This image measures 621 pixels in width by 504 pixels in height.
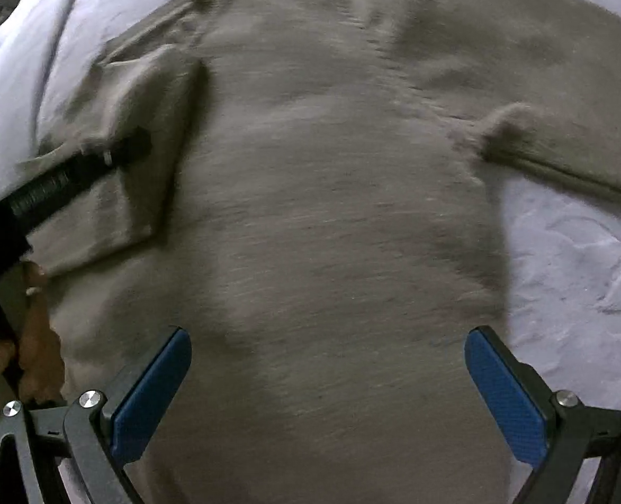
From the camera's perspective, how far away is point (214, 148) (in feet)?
0.588

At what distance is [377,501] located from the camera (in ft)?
0.433

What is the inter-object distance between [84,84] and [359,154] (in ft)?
0.900

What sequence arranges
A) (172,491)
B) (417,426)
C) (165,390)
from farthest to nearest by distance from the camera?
(172,491)
(417,426)
(165,390)

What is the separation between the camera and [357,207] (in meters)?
0.148

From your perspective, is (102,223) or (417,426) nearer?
(417,426)

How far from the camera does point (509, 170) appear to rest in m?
0.129

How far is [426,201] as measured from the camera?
138mm

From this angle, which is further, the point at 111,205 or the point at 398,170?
the point at 111,205

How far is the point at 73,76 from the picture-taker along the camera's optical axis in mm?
239

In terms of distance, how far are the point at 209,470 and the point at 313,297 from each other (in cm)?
13.4

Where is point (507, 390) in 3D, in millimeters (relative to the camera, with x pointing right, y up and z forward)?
(55, -41, 74)

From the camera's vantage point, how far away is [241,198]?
170mm

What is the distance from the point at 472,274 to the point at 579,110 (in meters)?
0.099

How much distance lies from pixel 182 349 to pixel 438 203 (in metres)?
0.120

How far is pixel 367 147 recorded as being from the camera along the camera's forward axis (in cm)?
14.8

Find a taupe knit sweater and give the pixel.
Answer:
(335, 204)

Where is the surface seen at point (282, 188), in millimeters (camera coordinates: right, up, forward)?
(-14, 32, 162)
